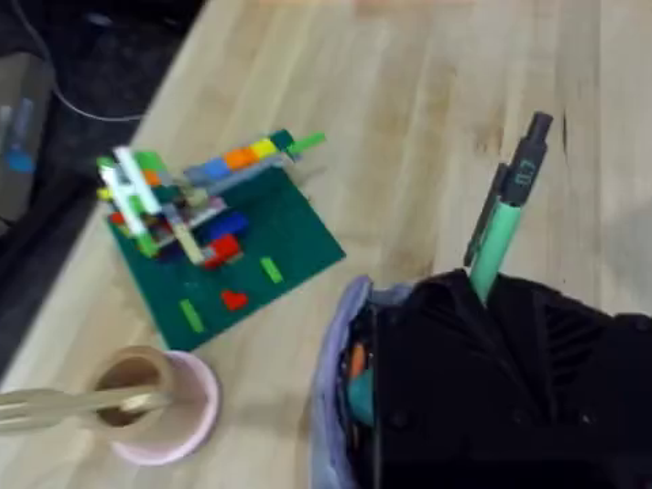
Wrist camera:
Has point [447, 90] got more than 9 inches of space between it and the camera? Return a boolean.
True
Quick one: depth of point [473, 74]? Answer in a sentence.
From the look of it, point [473, 74] is 20.1 inches from the camera.
I'd like the distance from the camera to point [588, 67]. Tell me briefly.
Along the camera's viewing axis, point [588, 67] is 19.7 inches out.
I'd like the distance from the camera to point [466, 212]. Tell me briefly.
The depth of point [466, 212] is 17.1 inches.
does point [113, 245] sit further than 40 inches away from the lens
Return a boolean.
False
In the actual world, point [466, 212] is how far from point [113, 245]? Answer in a sentence.
In the real scene, point [466, 212] and point [113, 245] are separated by 12.4 inches, point to point.
Can you measure point [16, 251] to point [447, 90]? Answer in a sentence.
In the real scene, point [16, 251] and point [447, 90] are separated by 52.6 inches, point to point.
Say the depth of point [16, 251]. Tell me briefly.
The camera is separated from point [16, 251] by 55.7 inches.
